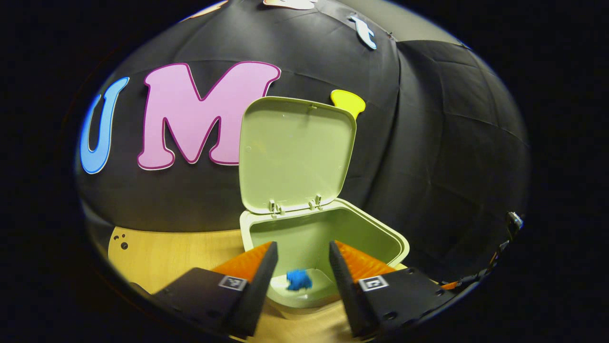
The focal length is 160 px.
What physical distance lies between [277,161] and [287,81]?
28.0cm

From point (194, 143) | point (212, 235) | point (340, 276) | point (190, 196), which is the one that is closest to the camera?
point (340, 276)

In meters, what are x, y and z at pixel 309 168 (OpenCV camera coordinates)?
(0.008, -0.016, 0.251)

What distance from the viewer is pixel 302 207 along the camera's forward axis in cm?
26.8

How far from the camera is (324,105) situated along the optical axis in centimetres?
21.2

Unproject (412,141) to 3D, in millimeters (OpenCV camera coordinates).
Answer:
(496, -186, 554)

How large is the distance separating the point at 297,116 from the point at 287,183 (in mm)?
120

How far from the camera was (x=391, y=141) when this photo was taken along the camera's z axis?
634 millimetres

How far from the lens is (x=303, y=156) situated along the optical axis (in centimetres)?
23.8

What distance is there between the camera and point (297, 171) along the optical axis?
0.797ft

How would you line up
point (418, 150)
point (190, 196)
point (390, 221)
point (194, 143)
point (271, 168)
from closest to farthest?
point (271, 168) < point (194, 143) < point (190, 196) < point (418, 150) < point (390, 221)

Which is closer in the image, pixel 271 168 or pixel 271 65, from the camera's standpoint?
pixel 271 168

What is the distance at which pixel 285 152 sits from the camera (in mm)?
221

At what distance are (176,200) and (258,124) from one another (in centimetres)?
36.2

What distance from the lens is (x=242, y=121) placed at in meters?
0.173

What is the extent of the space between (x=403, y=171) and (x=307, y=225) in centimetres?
57.3

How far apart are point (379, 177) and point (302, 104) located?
0.647 m

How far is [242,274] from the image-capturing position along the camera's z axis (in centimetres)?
7.5

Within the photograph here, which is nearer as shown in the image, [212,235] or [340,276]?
[340,276]

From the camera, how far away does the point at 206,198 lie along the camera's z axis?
14.28 inches

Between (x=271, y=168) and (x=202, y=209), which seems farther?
(x=202, y=209)

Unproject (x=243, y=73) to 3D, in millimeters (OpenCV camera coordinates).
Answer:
(-147, -284, 265)

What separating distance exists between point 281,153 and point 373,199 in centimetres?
68.3
